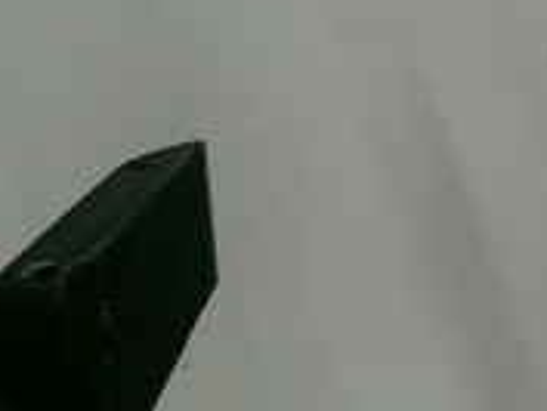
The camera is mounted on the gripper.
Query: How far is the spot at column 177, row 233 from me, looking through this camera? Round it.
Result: Around 9 centimetres.
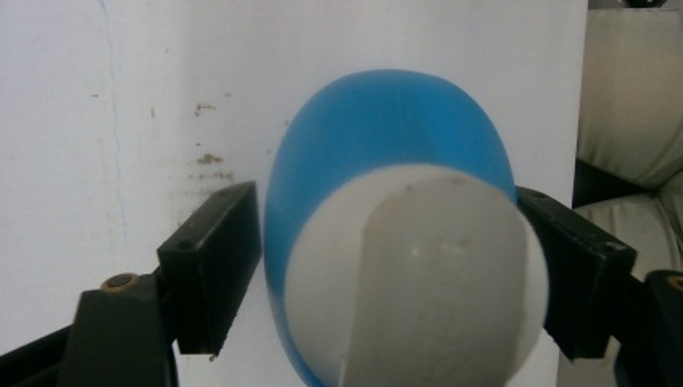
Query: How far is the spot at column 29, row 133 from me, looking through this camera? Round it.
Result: Around 23 centimetres.
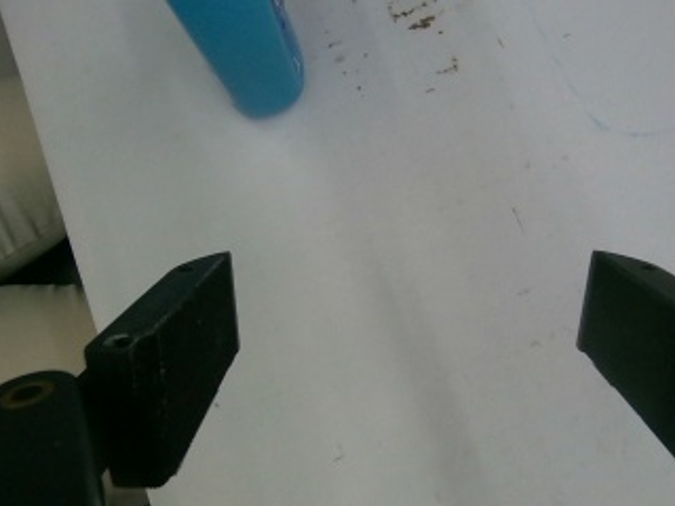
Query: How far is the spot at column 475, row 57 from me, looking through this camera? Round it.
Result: Around 26 centimetres.
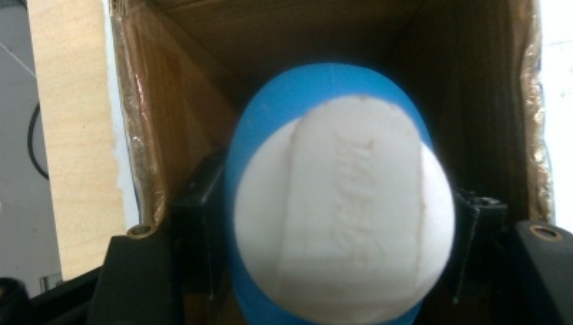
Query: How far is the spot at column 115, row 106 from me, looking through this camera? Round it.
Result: Around 27 centimetres.
